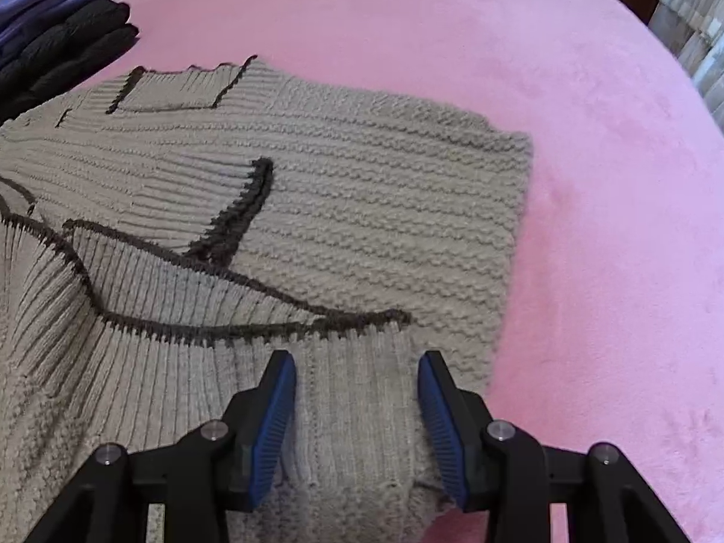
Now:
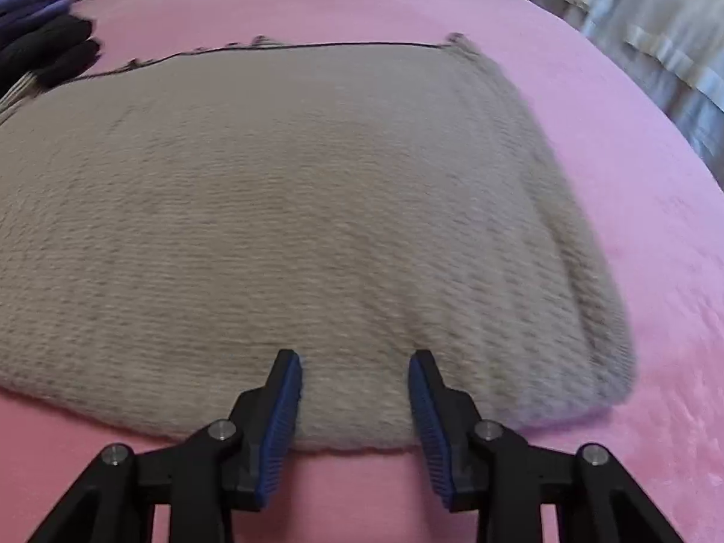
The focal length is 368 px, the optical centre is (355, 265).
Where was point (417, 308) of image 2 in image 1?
out of view
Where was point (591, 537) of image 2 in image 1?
on the gripper
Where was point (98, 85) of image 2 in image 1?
[89, 104]
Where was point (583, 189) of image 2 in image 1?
[548, 411]
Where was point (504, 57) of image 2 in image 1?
[566, 115]
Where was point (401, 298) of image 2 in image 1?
hidden
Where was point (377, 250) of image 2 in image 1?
hidden
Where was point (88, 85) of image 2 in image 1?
[85, 99]
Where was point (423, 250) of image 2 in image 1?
hidden
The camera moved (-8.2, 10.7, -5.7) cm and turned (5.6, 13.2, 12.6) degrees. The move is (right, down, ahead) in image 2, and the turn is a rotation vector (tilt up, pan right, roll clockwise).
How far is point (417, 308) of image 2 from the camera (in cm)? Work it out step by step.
Same point in image 1: out of view, so can't triangulate
Estimated depth ≈ 12.4 cm
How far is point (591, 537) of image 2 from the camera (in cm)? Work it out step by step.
Same point in image 1: it moves with the camera, so can't triangulate
Estimated depth ≈ 4.3 cm
